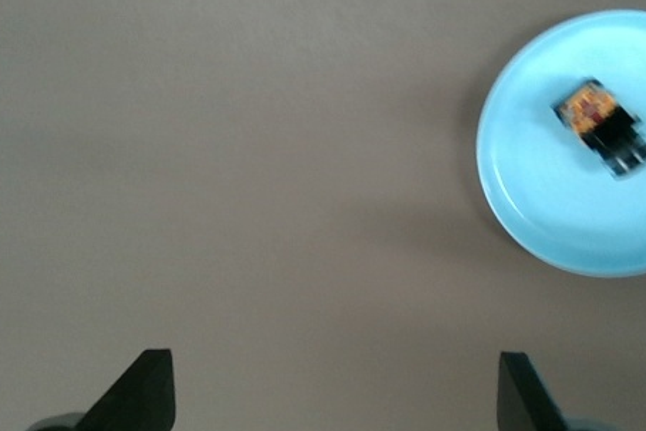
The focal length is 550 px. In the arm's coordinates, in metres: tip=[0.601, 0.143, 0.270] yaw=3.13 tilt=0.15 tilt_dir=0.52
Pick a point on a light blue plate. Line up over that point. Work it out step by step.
Light blue plate: pixel (595, 224)
Going straight down, the gripper lands at: (402, 196)
Error right in the image: about 0.144 m
Error up in the image: about -0.018 m
Image right, in the arm's axes = (cos(yaw), sin(yaw)) = (cos(3.13), sin(3.13)) = (-1.000, 0.012)
Image up, in the arm's axes = (-sin(yaw), cos(yaw)) = (-0.012, -1.000)
Move = error right * image right + error up * image up = 0.144 * (-1.000, 0.012) + (-0.018) * (-0.012, -1.000) = (-0.144, 0.020) m
New position = tip + move = (0.601, 0.143) + (-0.144, 0.020) = (0.457, 0.163) m
Distance to move = sqrt((-0.144)^2 + 0.020^2) = 0.145 m
Lined up already (within 0.02 m)? 0.145 >= 0.02, so no
